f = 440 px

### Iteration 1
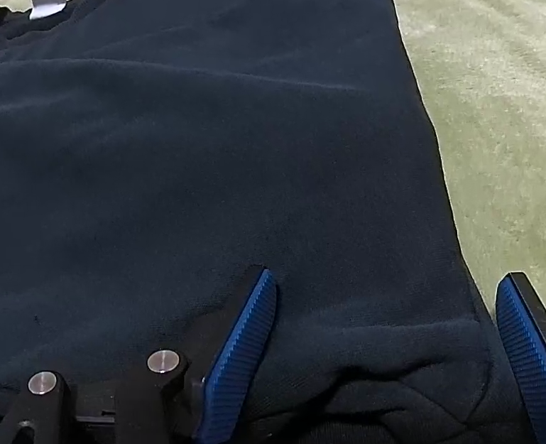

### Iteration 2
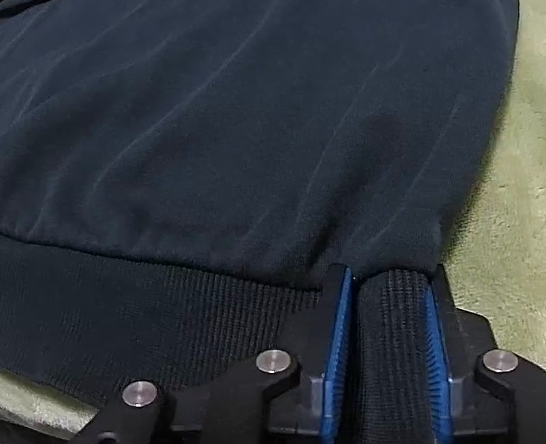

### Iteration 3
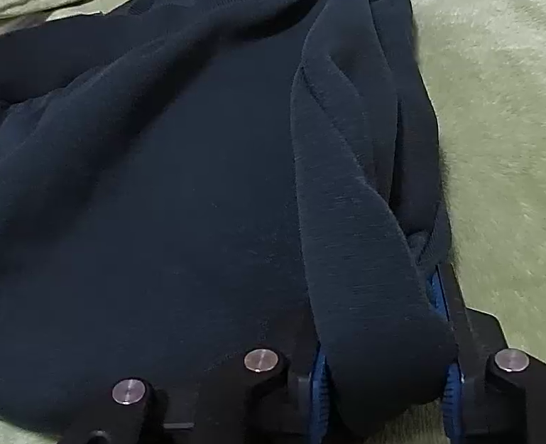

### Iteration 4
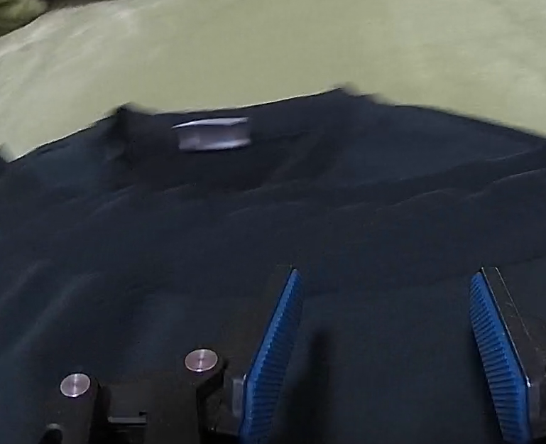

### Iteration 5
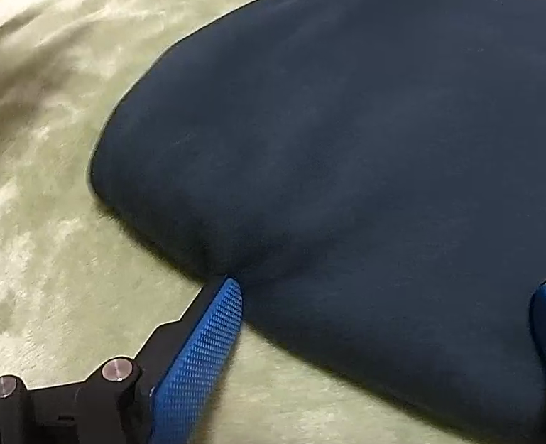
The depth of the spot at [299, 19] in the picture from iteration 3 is 224 mm.
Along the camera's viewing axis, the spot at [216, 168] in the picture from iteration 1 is 141 mm out.
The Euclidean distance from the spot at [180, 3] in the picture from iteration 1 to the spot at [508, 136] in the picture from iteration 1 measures 220 mm.
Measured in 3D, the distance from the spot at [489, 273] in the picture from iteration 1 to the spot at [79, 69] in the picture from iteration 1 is 194 mm.
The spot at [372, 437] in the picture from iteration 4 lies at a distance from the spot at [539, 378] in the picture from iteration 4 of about 69 mm.
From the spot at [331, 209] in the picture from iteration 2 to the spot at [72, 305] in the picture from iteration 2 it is 95 mm.
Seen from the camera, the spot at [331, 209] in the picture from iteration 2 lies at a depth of 134 mm.
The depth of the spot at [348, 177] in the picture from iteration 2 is 138 mm.
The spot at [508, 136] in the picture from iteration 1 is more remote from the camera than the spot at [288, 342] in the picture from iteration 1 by 57 mm.
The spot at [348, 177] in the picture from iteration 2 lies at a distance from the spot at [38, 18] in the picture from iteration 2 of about 326 mm.
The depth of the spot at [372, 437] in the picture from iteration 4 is 123 mm.
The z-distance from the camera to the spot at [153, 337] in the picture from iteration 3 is 148 mm.
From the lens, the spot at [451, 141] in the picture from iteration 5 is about 133 mm away.
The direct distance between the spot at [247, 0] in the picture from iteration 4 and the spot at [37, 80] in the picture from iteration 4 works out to 257 mm.
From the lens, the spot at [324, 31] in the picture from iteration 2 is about 190 mm away.
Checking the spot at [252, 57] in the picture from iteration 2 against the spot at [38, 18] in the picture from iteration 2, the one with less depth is the spot at [252, 57] in the picture from iteration 2.
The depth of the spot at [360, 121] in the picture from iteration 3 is 139 mm.
